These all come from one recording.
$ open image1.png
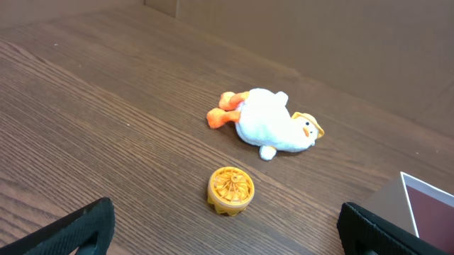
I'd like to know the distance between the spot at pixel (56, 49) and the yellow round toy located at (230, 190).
39.9 centimetres
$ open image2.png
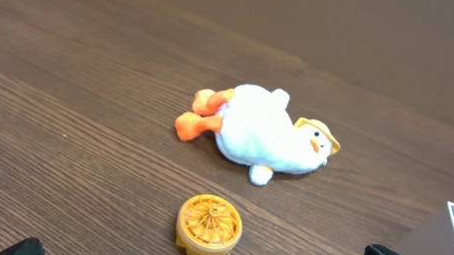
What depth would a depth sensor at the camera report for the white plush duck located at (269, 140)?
31.2 centimetres
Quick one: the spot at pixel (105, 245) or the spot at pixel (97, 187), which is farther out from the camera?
the spot at pixel (97, 187)
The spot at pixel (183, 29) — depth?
56.3 centimetres
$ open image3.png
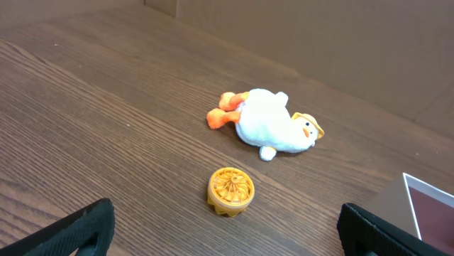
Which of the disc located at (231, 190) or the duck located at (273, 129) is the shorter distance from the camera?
the disc
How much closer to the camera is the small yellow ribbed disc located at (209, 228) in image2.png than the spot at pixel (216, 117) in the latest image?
9.6 centimetres
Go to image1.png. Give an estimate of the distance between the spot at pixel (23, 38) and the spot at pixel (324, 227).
56.2 centimetres
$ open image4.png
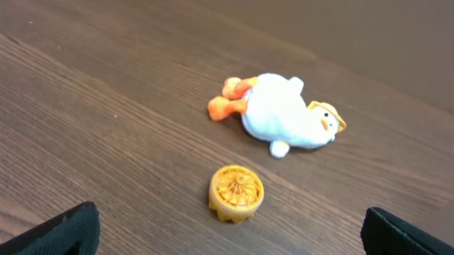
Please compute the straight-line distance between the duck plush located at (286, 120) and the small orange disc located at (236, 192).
10.8 centimetres
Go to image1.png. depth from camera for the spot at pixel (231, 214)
24.9 centimetres
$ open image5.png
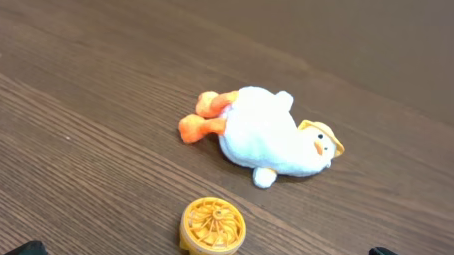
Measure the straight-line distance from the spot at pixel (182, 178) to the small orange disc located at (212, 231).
7.8 centimetres
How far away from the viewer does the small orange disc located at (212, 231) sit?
24.3 centimetres
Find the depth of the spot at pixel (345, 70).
58.8 centimetres
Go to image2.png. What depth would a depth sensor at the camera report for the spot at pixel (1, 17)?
42.8 centimetres
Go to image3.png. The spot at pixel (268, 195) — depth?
28.6 centimetres
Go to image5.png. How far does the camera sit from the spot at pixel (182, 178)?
30.8 centimetres
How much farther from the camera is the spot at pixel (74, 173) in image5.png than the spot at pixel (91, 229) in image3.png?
19.6 centimetres
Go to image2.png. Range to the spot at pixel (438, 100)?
56.3 centimetres
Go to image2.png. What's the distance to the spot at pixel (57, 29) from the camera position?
44.8 centimetres
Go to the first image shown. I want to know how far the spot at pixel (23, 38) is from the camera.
40.0 centimetres
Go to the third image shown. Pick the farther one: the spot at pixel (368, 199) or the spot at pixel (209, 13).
the spot at pixel (209, 13)
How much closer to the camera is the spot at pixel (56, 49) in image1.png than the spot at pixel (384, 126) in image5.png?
10.1 centimetres
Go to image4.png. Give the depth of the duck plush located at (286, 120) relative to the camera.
30.7 centimetres
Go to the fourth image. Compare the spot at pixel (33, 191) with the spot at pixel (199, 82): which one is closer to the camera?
the spot at pixel (33, 191)
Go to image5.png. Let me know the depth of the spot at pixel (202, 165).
32.9 centimetres
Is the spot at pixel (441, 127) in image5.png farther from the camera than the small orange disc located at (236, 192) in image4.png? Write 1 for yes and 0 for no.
1
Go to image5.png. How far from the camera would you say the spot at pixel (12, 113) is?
30.7 centimetres
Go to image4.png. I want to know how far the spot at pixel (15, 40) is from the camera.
37.1 centimetres
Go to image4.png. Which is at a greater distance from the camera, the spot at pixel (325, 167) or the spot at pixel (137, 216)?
the spot at pixel (325, 167)
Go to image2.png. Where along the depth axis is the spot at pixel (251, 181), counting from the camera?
33.1 centimetres
